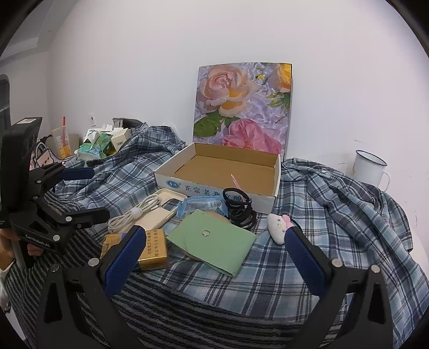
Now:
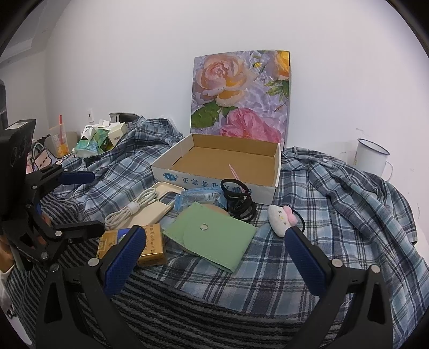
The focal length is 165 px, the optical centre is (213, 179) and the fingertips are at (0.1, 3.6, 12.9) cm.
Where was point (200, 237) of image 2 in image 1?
[202, 243]
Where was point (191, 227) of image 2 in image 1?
[193, 233]
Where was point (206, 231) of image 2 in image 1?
[208, 237]
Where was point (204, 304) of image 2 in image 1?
[205, 306]
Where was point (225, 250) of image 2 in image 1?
[226, 255]
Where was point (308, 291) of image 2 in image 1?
[305, 294]
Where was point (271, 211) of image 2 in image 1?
[270, 219]
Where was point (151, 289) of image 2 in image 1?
[154, 291]
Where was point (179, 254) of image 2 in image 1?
[181, 259]
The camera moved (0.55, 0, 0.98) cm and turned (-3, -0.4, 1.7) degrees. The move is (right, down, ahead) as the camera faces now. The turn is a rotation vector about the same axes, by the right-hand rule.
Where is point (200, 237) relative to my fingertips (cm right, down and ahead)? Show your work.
Match in image 1: (202, 243)
Lens distortion: small
Without the rotation = (202, 243) rotated by (3, 0.4, -1.7) degrees = (205, 234)
Parallax in x = 205 - 200 = 5 px, too small to triangulate
Depth ~ 18.0 cm
Right of the camera ~ -1.5 cm
Down from the camera ~ 6.6 cm
From the fingertips = (right, down, depth) - fingertips = (-1.5, 6.6, 18.0) - (0.1, 3.6, 12.9) = (-1.6, 3.0, 5.1) cm
Between the fingers? no
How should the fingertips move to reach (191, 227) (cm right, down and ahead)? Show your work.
Match in image 1: (193, 233)
Lens distortion: small
Without the rotation = (193, 233) rotated by (3, 0.4, -1.7) degrees = (196, 224)
Parallax in x = 196 - 191 = 5 px, too small to triangulate
Depth ~ 19.1 cm
Right of the camera ~ -2.7 cm
Down from the camera ~ 5.7 cm
From the fingertips = (right, down, depth) - fingertips = (-2.7, 5.7, 19.1) - (0.1, 3.6, 12.9) = (-2.8, 2.1, 6.2) cm
Between the fingers? no
